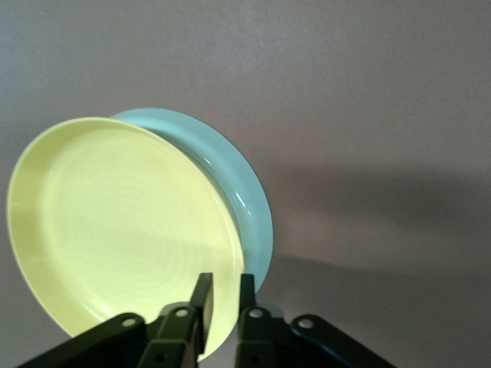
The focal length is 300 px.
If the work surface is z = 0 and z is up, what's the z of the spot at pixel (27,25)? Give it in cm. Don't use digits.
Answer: zero centimetres
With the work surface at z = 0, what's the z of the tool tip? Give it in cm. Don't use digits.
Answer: six centimetres
